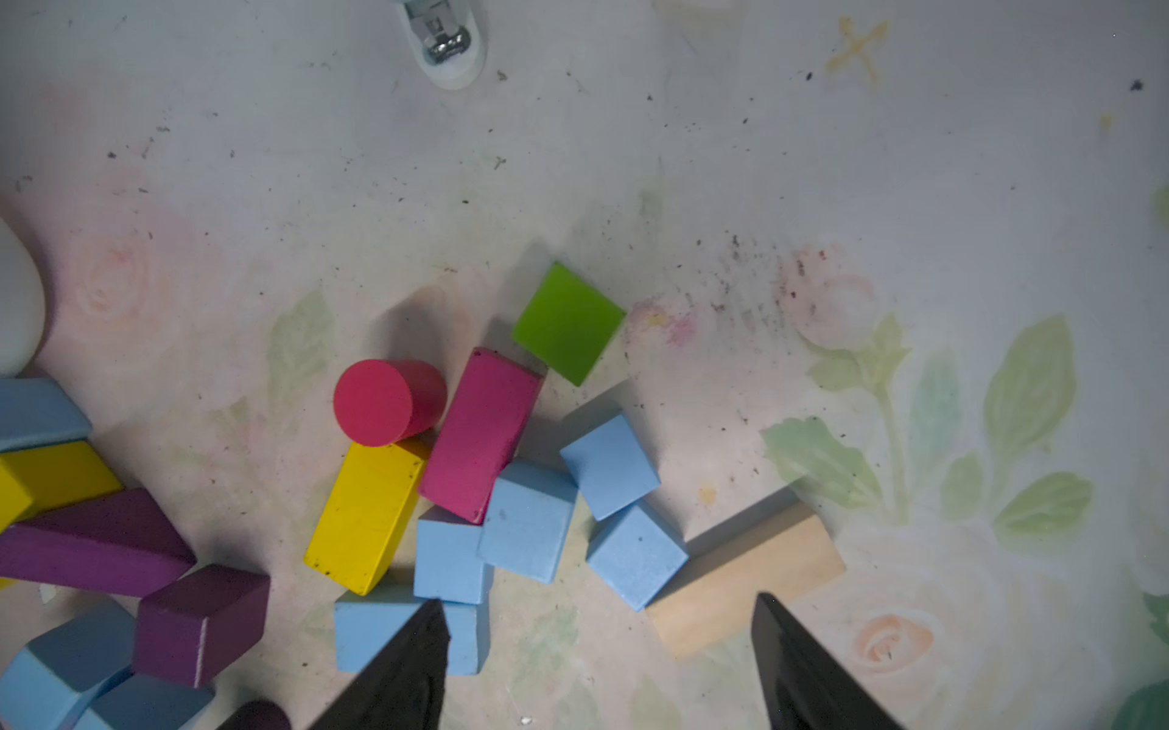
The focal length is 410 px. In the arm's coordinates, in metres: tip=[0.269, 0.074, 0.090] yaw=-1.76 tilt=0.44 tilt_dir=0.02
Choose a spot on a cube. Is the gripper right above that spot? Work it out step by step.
Cube: at (606, 460)
Where the gripper would land: (609, 513)
Error right in the picture ≈ -0.002 m
Error up in the picture ≈ 0.020 m
Picture right, in the arm's axes = (cos(yaw), sin(yaw)) = (cos(-1.76), sin(-1.76)) = (-0.188, -0.982)
Picture up, in the arm's axes = (-sin(yaw), cos(yaw)) = (0.982, -0.188)
Move = error right × picture right + error up × picture up = -0.002 × (-0.188, -0.982) + 0.020 × (0.982, -0.188) = (0.020, -0.002) m
Goal = tip + move = (0.269, 0.074) + (0.020, -0.002) = (0.289, 0.072) m
Length of the move = √(0.020² + (-0.002)²) = 0.02010 m
Lined up (within 0.02 m)? 0.02010 ≥ 0.02, so no
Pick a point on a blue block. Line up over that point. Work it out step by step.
Blue block: at (639, 556)
Where the gripper would land: (609, 513)
Error right in the picture ≈ 0.012 m
Error up in the picture ≈ -0.015 m
Picture right, in the arm's axes = (cos(yaw), sin(yaw)) = (cos(-1.76), sin(-1.76)) = (-0.188, -0.982)
Picture up, in the arm's axes = (-sin(yaw), cos(yaw)) = (0.982, -0.188)
Move = error right × picture right + error up × picture up = 0.012 × (-0.188, -0.982) + (-0.015) × (0.982, -0.188) = (-0.017, -0.009) m
Goal = tip + move = (0.269, 0.074) + (-0.017, -0.009) = (0.252, 0.065) m
Length of the move = √((-0.017)² + (-0.009)²) = 0.019 m
Lined up already (within 0.02 m)? 0.019 < 0.02, so yes
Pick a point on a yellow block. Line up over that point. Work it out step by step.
Yellow block: at (371, 503)
Where the gripper would land: (609, 513)
Error right in the picture ≈ -0.095 m
Error up in the picture ≈ 0.001 m
Picture right, in the arm's axes = (cos(yaw), sin(yaw)) = (cos(-1.76), sin(-1.76)) = (-0.188, -0.982)
Picture up, in the arm's axes = (-sin(yaw), cos(yaw)) = (0.982, -0.188)
Move = error right × picture right + error up × picture up = -0.095 × (-0.188, -0.982) + 0.001 × (0.982, -0.188) = (0.019, 0.093) m
Goal = tip + move = (0.269, 0.074) + (0.019, 0.093) = (0.288, 0.167) m
Length of the move = √(0.019² + 0.093²) = 0.095 m
Lined up already (within 0.02 m)? 0.095 ≥ 0.02, so no
